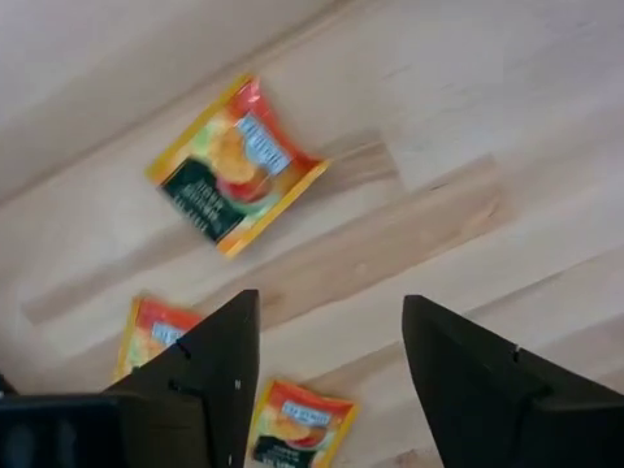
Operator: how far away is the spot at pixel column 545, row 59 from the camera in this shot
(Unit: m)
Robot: 0.208 m
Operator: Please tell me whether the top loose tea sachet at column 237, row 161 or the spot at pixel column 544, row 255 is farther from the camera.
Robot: the spot at pixel column 544, row 255
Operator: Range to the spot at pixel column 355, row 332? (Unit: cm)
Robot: 26.2 cm
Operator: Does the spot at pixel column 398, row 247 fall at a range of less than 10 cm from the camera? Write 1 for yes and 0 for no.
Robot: 0
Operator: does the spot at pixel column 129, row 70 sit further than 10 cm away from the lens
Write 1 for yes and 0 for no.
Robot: 1
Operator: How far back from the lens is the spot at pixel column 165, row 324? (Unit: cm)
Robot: 25.0 cm
